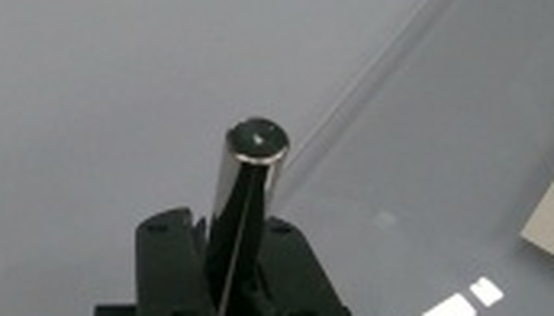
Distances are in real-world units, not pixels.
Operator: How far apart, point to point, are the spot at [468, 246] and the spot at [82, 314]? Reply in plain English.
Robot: It's about 8.2 centimetres.
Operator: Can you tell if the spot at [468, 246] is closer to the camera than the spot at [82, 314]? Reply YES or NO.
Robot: NO.
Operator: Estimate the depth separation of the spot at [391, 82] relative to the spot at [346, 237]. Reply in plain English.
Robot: Estimated 3.4 centimetres.
